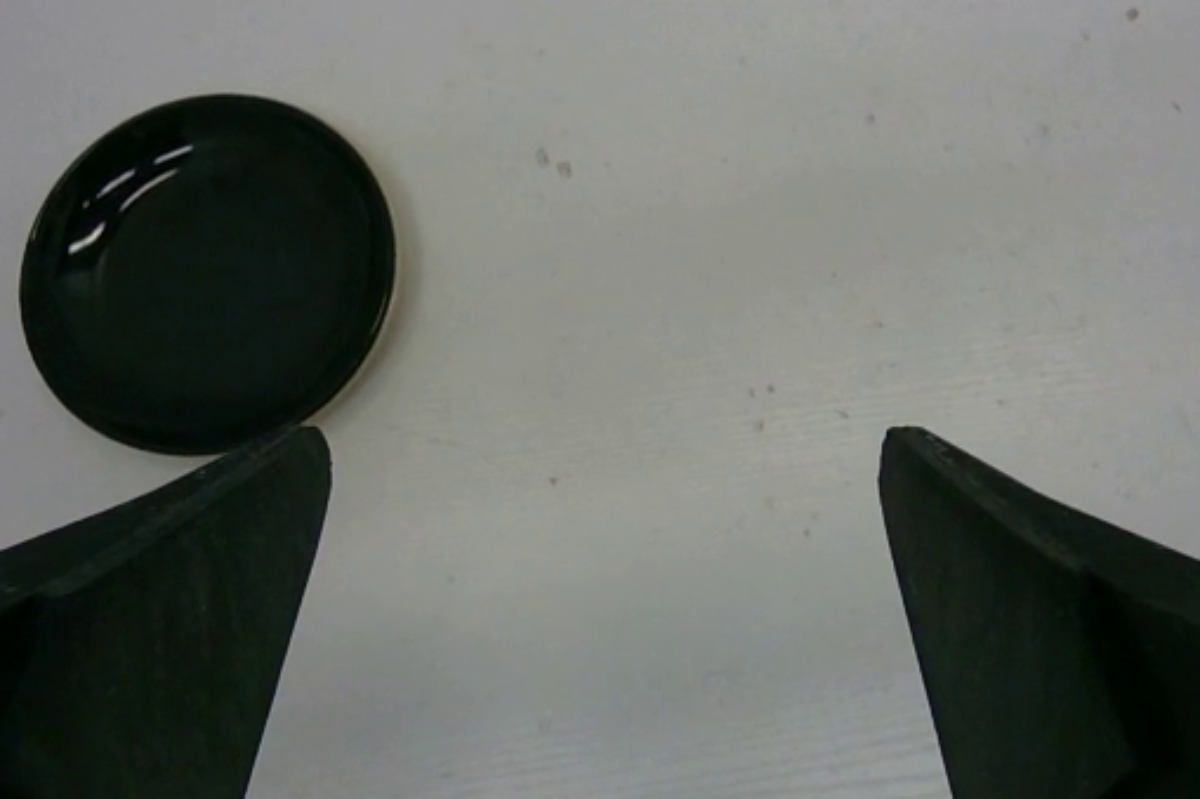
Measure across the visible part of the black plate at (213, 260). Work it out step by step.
Actual span ≈ 15.2 cm
Opposite edges: (28, 345), (384, 200)
Apparent span = √((384 − 28)² + (345 − 200)²) = 384 px
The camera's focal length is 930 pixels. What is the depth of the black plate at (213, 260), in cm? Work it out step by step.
Depth = focal length × actual span ÷ apparent span = 930 × 15.2 ÷ 384 = 36.8 cm
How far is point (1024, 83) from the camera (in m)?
0.395
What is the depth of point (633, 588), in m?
0.357
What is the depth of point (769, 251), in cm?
38.3
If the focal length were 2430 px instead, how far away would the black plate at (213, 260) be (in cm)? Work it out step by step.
Depth = focal length × actual span ÷ apparent span = 2430 × 15.2 ÷ 384 = 96.2 cm
